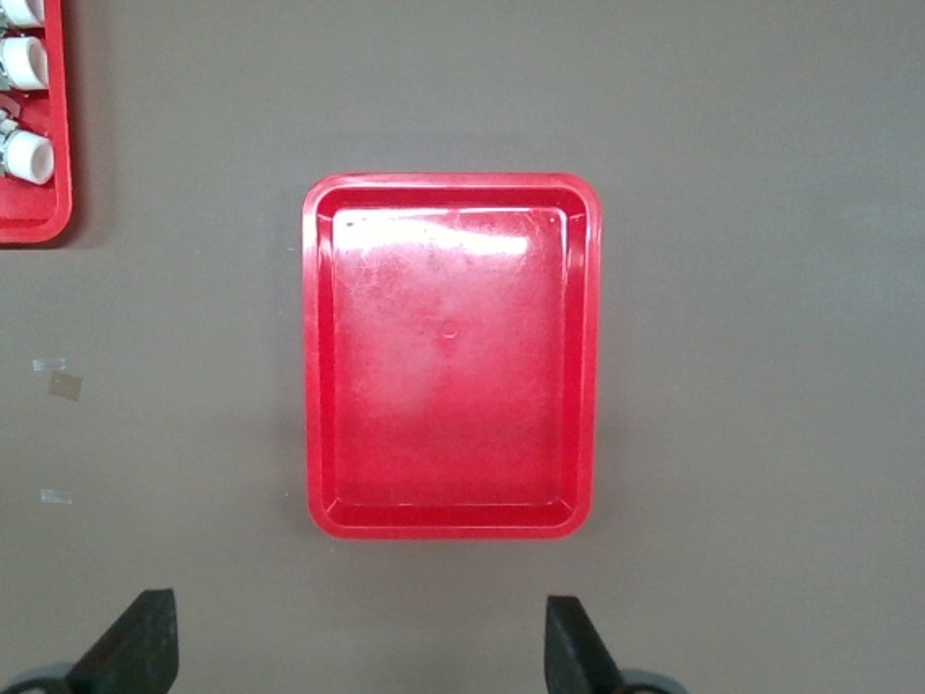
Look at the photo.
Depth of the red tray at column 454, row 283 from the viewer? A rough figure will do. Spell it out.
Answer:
Twenty-three inches
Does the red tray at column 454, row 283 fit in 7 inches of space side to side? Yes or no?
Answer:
No
